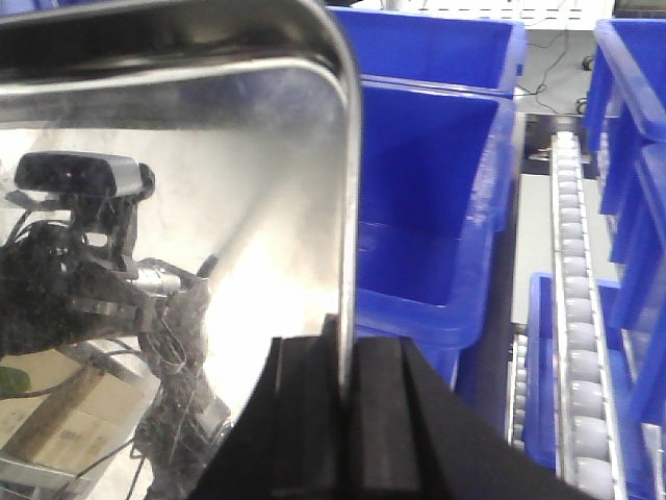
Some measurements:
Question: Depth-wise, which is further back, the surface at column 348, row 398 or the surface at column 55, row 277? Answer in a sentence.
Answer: Checking the surface at column 348, row 398 against the surface at column 55, row 277, the farther from the camera turns out to be the surface at column 55, row 277.

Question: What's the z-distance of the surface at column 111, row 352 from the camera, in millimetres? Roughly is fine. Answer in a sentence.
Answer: Looking through the camera, the surface at column 111, row 352 is about 191 mm away.

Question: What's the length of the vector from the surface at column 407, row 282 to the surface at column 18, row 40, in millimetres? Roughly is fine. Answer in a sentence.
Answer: A straight line from the surface at column 407, row 282 to the surface at column 18, row 40 would be 482 mm long.

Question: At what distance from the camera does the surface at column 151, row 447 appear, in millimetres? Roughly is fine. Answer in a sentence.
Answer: The surface at column 151, row 447 sits 184 mm from the camera.

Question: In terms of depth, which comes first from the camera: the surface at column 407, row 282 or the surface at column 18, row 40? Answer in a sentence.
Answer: Looking at the surface at column 407, row 282 and the surface at column 18, row 40, what sits nearer the lens is the surface at column 18, row 40.

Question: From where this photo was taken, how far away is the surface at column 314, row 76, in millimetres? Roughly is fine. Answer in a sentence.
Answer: The surface at column 314, row 76 has a depth from the camera of 169 mm.

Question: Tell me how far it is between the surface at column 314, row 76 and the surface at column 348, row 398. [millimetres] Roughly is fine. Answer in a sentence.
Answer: The actual distance between the surface at column 314, row 76 and the surface at column 348, row 398 is close to 108 mm.

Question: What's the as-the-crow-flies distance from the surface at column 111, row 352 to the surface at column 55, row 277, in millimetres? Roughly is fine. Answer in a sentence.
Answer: distance from the surface at column 111, row 352 to the surface at column 55, row 277 is roughly 38 mm

